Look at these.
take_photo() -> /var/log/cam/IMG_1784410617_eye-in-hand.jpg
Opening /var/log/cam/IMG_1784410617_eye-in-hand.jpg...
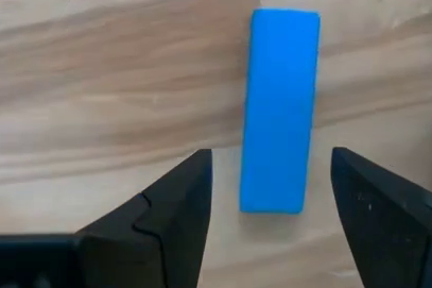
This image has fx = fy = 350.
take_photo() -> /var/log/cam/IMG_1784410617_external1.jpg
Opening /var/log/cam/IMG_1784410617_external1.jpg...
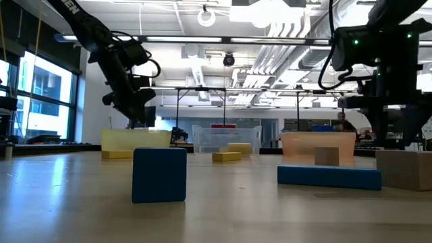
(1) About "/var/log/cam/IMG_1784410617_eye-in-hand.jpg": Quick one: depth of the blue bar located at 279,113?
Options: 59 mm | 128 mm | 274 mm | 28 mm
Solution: 128 mm
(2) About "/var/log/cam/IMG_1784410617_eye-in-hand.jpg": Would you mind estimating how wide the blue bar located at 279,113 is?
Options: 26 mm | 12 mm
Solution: 26 mm
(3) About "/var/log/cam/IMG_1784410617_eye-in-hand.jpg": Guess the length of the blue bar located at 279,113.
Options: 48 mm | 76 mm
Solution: 76 mm
